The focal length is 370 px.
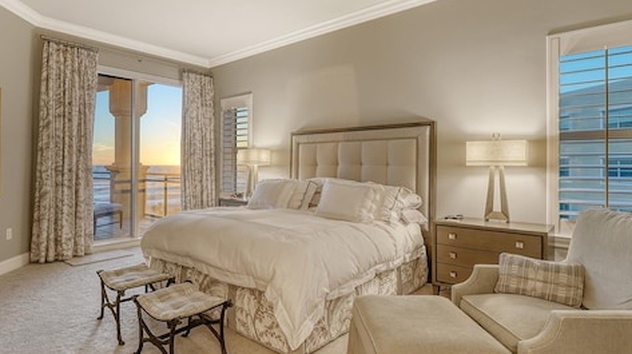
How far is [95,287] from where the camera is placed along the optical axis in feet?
11.7

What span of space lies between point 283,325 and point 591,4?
3.50m

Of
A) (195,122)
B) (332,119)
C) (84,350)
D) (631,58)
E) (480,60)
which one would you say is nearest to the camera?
(84,350)

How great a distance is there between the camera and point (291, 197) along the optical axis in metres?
4.11

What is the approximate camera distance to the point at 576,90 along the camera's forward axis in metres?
3.23

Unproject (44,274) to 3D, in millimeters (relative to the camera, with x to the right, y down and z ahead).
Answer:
(-3076, 1104, 3905)

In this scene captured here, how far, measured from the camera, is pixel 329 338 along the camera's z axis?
2615 millimetres

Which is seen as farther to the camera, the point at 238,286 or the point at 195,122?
the point at 195,122

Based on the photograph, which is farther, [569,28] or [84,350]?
[569,28]

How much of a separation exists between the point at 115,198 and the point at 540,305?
5.37 m

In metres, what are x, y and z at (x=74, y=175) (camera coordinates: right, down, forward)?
(-3.17, -0.02, 4.53)

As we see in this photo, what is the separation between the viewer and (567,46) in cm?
326

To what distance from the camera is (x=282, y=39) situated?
17.1 ft

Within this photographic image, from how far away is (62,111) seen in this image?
14.6 ft

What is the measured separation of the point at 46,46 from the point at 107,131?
4.47 ft

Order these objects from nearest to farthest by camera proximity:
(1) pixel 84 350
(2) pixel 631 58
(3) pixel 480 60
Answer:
(1) pixel 84 350, (2) pixel 631 58, (3) pixel 480 60

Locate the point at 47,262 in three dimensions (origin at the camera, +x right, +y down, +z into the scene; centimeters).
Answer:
(-339, 108, 434)

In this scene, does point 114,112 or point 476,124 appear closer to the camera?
point 476,124

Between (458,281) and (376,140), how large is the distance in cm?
172

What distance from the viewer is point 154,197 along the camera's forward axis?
6.08 m

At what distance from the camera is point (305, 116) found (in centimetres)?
510

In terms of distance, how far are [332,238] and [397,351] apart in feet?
3.70

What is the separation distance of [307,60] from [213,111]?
2124 mm
